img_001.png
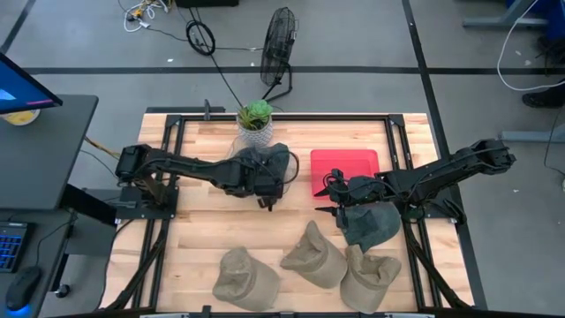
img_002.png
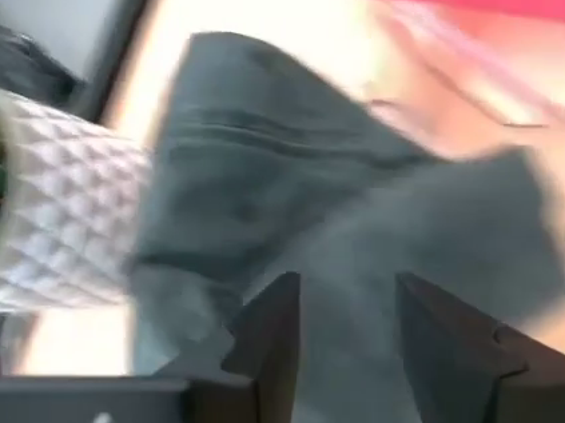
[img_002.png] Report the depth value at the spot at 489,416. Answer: 2.3 inches
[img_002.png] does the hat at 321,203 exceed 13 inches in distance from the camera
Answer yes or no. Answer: no
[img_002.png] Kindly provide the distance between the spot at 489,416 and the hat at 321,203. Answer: 5.2 inches
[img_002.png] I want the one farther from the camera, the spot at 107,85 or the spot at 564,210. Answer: the spot at 107,85
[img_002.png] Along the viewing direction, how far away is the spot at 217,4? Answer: 13.5 inches
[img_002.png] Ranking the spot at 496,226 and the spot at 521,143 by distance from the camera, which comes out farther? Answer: the spot at 521,143
